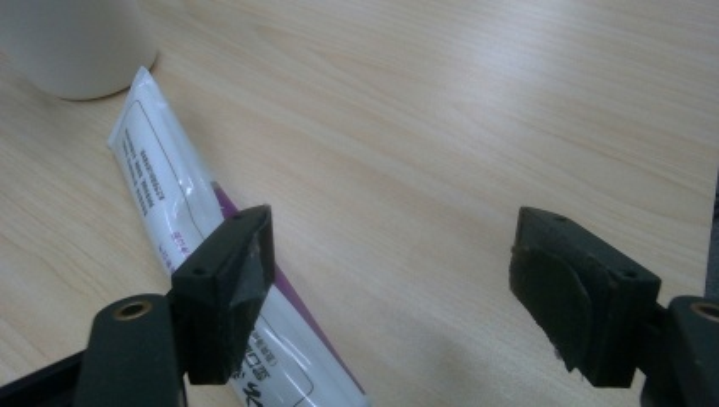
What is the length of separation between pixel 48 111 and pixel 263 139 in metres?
0.129

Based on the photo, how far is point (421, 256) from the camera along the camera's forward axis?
156mm

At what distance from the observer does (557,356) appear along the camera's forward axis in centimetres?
13.3

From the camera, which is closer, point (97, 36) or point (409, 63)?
point (97, 36)

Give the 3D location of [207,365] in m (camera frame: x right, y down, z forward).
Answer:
(-0.028, 0.030, 0.067)

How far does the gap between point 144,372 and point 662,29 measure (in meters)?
0.326

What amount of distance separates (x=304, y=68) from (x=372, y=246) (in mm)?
126

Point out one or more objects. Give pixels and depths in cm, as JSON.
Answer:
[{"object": "white toothpaste tube", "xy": [160, 178], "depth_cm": 14.1}, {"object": "cup", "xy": [77, 43], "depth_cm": 17.9}]

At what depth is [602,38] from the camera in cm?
23.6

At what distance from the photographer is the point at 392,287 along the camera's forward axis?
0.149 meters

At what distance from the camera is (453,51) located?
0.757ft

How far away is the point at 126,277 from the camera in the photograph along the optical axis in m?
0.152

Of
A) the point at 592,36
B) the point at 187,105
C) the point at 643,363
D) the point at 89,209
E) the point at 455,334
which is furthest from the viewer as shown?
the point at 592,36

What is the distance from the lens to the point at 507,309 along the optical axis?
143 mm

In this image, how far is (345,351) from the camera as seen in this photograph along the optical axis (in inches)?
5.36

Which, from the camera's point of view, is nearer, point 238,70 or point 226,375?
point 226,375

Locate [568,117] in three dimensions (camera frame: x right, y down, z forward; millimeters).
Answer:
(114, -46, 198)

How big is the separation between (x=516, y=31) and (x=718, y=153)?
0.428 ft
